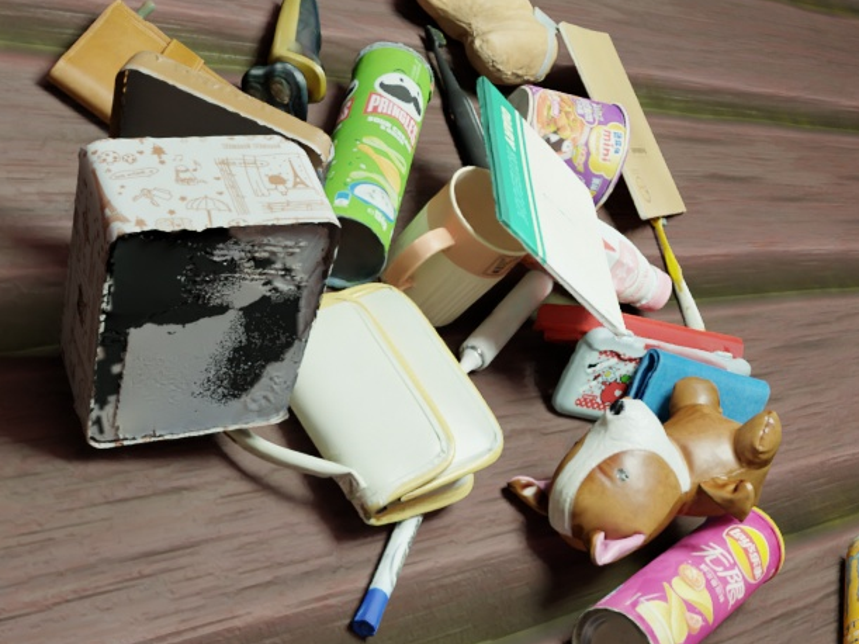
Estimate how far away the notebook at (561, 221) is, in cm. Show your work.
Edges: (478, 79), (626, 334)
Physical size ≈ 23.3 cm
Apparent size = √((626 − 478)² + (334 − 79)²) = 295 px
Focal length ≈ 1290 px
Distance from the camera = focal length × physical size ÷ apparent size = 1290 × 23.3 ÷ 295 = 101.9 cm
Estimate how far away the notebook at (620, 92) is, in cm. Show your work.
Edges: (579, 25), (664, 217)
Physical size ≈ 21.2 cm
Apparent size = √((664 − 579)² + (217 − 25)²) = 210 px
Distance from the camera = focal length × physical size ÷ apparent size = 1290 × 21.2 ÷ 210 = 130.2 cm
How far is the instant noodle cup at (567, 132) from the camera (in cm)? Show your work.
Edges: (519, 86), (609, 195)
Physical size ≈ 13.0 cm
Apparent size = √((609 − 519)² + (195 − 86)²) = 141 px
Distance from the camera = focal length × physical size ÷ apparent size = 1290 × 13.0 ÷ 141 = 118.9 cm
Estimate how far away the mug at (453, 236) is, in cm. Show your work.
Edges: (487, 169), (385, 282)
Physical size ≈ 11.7 cm
Apparent size = √((487 − 385)² + (282 − 169)²) = 152 px
Distance from the camera = focal length × physical size ÷ apparent size = 1290 × 11.7 ÷ 152 = 99.3 cm
